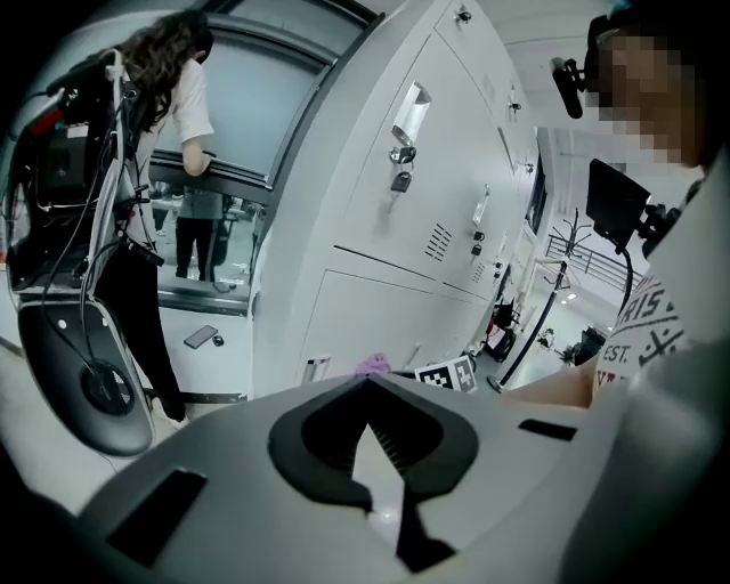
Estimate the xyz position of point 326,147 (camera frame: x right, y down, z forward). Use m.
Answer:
(-0.057, -0.211, 0.208)

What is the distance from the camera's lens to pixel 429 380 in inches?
9.92

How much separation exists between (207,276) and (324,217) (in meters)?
0.989

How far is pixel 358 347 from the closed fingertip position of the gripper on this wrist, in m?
0.215

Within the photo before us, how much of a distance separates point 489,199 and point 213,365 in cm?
121.4

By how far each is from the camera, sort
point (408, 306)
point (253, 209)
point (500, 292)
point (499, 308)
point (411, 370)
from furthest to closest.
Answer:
point (499, 308) > point (500, 292) > point (253, 209) > point (411, 370) > point (408, 306)

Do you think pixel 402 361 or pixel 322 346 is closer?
pixel 322 346

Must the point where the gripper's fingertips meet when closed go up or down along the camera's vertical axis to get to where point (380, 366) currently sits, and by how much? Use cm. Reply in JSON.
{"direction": "down", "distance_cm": 10.6}

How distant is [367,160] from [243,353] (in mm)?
891

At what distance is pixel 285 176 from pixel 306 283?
771mm

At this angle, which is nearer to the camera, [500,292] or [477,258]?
[477,258]

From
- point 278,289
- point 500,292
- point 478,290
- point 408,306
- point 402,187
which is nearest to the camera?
point 402,187

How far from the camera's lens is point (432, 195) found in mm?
260

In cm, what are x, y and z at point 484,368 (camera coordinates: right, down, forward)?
(127.7, 84.5, 156.1)

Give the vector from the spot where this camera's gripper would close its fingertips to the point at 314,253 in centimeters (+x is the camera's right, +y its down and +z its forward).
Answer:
(-6.9, -9.7, 8.7)

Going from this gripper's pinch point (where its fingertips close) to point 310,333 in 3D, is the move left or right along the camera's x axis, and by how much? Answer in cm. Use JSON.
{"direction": "left", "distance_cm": 8.8}

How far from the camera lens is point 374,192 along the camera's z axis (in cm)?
20.3

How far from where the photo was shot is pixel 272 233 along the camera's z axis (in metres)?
0.477

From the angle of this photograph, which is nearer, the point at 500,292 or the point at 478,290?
the point at 478,290

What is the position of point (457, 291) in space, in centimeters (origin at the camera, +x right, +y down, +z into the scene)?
(26.7, 0.1, 46.6)

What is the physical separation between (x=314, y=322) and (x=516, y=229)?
908 millimetres

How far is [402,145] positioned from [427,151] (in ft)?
0.179

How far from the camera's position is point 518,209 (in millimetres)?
552

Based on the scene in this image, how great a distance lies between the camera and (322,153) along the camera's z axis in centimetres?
22.0

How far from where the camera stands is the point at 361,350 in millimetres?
326

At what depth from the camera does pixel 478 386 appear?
1.241 meters

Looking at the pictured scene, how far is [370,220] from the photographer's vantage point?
0.218 m
